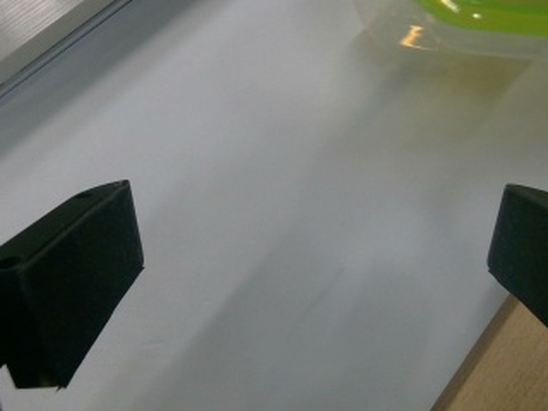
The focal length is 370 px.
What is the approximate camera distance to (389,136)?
0.149 meters

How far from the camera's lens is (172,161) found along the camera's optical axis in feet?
0.540

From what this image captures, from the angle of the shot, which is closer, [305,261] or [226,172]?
[305,261]

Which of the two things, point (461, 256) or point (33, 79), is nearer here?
point (461, 256)

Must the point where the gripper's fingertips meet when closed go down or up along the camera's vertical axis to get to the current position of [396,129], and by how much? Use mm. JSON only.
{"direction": "up", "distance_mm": 33}

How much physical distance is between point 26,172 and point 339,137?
147 mm

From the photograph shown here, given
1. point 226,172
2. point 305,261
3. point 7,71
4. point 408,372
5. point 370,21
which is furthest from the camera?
point 7,71

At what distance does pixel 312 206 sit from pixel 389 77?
0.071 m

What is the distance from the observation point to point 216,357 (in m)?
0.122

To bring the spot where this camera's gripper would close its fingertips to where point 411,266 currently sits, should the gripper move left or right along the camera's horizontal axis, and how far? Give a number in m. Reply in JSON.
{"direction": "right", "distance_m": 0.032}

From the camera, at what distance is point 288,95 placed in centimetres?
17.0

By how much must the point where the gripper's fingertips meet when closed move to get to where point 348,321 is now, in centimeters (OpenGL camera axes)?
(1.0, -3.5, -0.8)

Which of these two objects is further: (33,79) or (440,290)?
(33,79)

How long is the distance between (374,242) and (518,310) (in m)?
0.050

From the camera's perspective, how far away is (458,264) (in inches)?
4.73

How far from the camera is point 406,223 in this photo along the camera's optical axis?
130mm

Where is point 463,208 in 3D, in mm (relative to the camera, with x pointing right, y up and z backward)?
(67, -1, -129)

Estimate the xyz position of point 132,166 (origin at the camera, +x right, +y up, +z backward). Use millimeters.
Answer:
(-63, 17, -168)

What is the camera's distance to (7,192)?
176 millimetres

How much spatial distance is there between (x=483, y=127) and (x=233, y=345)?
0.407ft

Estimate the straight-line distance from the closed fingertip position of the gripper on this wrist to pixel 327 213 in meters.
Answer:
0.028

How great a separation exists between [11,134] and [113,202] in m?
0.151

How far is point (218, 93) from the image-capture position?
179 millimetres

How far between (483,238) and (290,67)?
0.114 metres

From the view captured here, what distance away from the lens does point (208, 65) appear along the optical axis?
0.620 feet

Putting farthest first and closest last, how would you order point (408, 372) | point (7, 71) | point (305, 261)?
point (7, 71) → point (305, 261) → point (408, 372)

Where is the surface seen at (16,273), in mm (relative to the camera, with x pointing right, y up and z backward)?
(-40, -11, -60)
